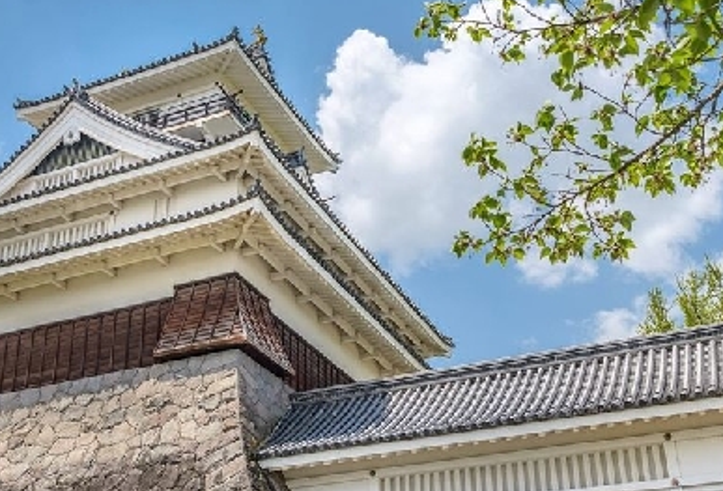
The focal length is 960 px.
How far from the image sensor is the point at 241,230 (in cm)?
1550

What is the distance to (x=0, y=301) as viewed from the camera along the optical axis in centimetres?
1734

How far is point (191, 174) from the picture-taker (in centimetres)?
1707

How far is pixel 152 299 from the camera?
1628 cm

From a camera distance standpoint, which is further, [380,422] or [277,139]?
[277,139]

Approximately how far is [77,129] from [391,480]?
10.1 metres

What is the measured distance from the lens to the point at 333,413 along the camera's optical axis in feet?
49.7

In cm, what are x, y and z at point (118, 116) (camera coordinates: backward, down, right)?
(-1922, -259, -490)

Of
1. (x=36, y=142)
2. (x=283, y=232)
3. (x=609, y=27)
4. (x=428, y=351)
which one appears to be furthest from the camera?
(x=428, y=351)

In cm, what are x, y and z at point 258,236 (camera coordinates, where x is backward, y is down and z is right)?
(-1587, -15, -171)

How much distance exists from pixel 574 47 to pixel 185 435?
996cm

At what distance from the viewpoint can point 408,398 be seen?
1521 cm

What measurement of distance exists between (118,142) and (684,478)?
39.0ft

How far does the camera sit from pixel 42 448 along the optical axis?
1511 cm

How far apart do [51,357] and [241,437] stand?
4.71 meters

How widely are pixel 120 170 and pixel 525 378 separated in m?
7.99

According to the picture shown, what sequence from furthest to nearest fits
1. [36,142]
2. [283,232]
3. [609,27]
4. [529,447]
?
1. [36,142]
2. [283,232]
3. [529,447]
4. [609,27]

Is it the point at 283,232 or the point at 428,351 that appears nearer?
the point at 283,232

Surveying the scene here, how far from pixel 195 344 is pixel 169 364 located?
74cm

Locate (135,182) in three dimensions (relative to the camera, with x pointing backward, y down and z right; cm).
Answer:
(-1714, -114, -408)

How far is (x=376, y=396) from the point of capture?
1555 centimetres

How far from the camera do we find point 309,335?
59.3 ft

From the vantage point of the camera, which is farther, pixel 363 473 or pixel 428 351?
pixel 428 351
